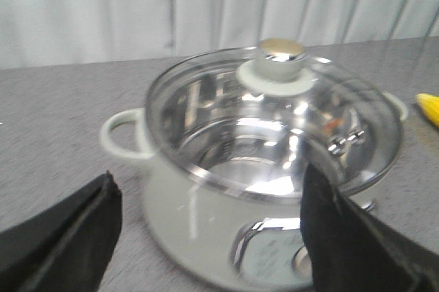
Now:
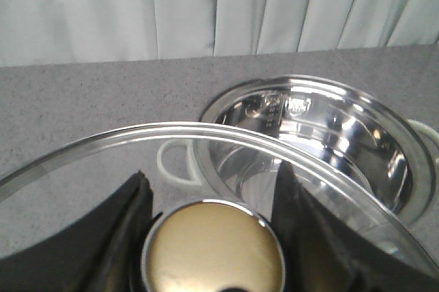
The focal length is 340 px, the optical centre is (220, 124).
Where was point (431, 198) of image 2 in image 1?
[393, 152]
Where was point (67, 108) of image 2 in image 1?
[14, 110]
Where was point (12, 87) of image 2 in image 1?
out of view
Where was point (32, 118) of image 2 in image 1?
out of view
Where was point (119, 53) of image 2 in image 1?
[73, 56]
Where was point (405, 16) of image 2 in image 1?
[358, 14]
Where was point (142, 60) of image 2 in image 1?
[99, 63]
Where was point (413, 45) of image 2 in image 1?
[368, 42]
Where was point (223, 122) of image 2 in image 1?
[178, 100]
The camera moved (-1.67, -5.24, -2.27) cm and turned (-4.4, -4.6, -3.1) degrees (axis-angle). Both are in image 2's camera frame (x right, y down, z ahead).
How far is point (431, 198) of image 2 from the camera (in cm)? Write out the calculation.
Match in image 1: (393, 152)
Lens distortion: small
Without the rotation = (393, 152) rotated by (4.4, 4.6, 3.1) degrees = (427, 137)
Disparity in y = 137 − 198 = -61 px
Pixels from centre = 137 − 124 = 13 px
Depth = (focal length × move down − pixels from centre × move ahead) / disparity = (340 × (-5.24) − 13 × (-2.27)) / (-61) = (-1781.6 − (-29.51)) / (-61) = -1752.09 / (-61) = 28.7 cm
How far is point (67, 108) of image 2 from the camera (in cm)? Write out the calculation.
Match in image 1: (14, 110)
Lens distortion: small
Without the rotation = (14, 110) rotated by (4.4, 4.6, 3.1) degrees = (50, 75)
Disparity in y = 75 − 108 = -33 px
Pixels from centre = 75 − 124 = -49 px
Depth = (focal length × move down − pixels from centre × move ahead) / disparity = (340 × (-5.24) − (-49) × (-2.27)) / (-33) = (-1781.6 − 111.23) / (-33) = -1892.83 / (-33) = 57.4 cm
